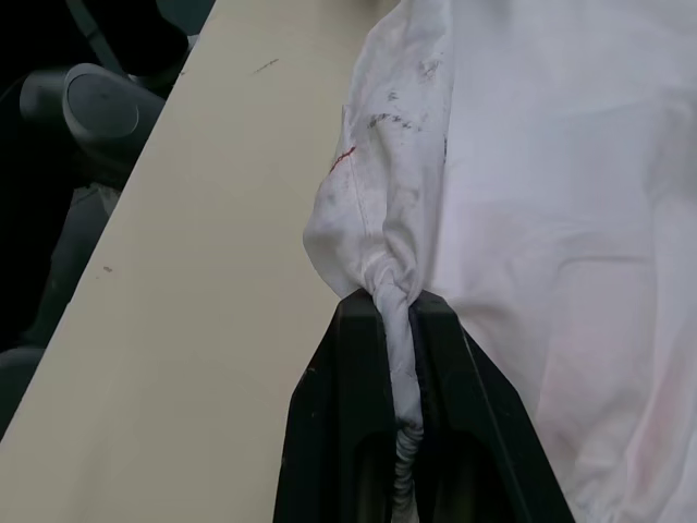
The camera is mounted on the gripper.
From where this photo was taken, how far away is point (387, 275) in centimetres? Leave out the unit.
8.6

How far away from the viewer does point (58, 495) sit in centimetres? Leave out the unit.
15.9

Estimate the distance between the camera and point (516, 424). Give it in centimetres. Leave out the unit.
6.0

Of point (378, 280) and point (513, 420), which one is farther from the camera?
point (378, 280)

Using depth, how far is point (513, 420) from point (420, 145) in centimetres? Leave out the unit.
6.5

Point (420, 145) and point (401, 437): which of them is farther from the lens?
point (420, 145)

Based on this photo, what's the distance between point (58, 495) and point (401, 437) in centimetres? Leave out the unit.
16.0

